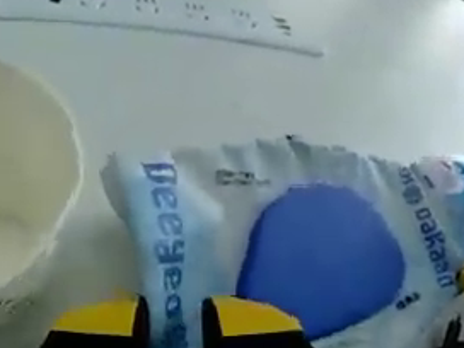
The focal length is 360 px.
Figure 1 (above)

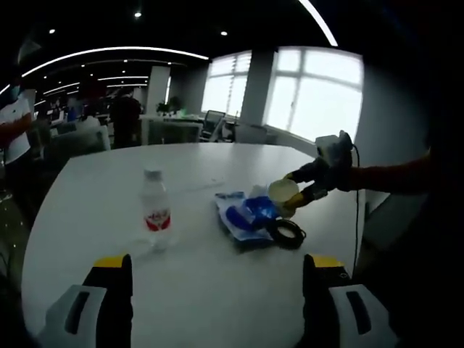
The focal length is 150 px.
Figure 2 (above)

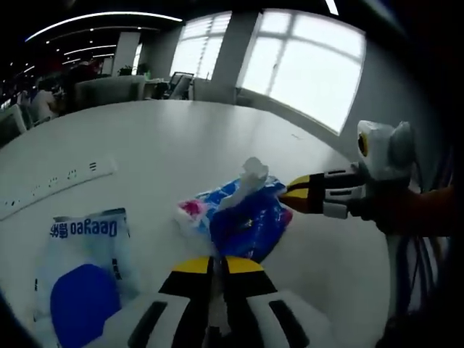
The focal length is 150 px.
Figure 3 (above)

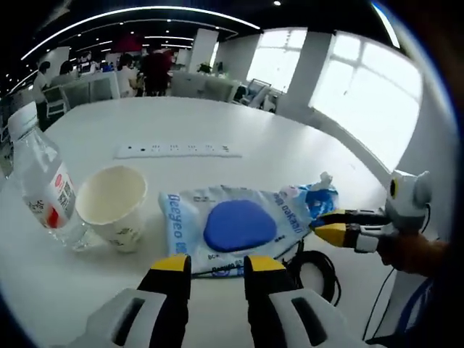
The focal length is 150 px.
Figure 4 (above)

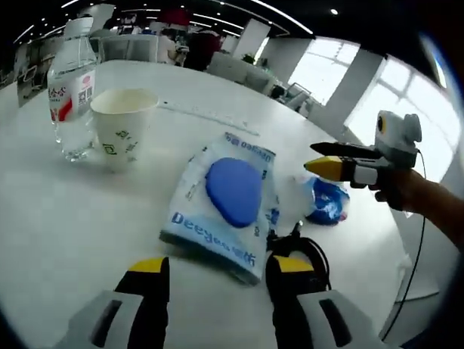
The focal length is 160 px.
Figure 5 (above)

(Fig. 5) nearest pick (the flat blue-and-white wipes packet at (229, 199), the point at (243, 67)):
The flat blue-and-white wipes packet at (229, 199)
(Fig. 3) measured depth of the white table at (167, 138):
0.30 metres
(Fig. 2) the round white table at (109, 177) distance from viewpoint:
0.48 metres
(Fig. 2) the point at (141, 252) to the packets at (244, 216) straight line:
0.26 metres
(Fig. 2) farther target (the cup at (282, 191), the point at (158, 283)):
The cup at (282, 191)
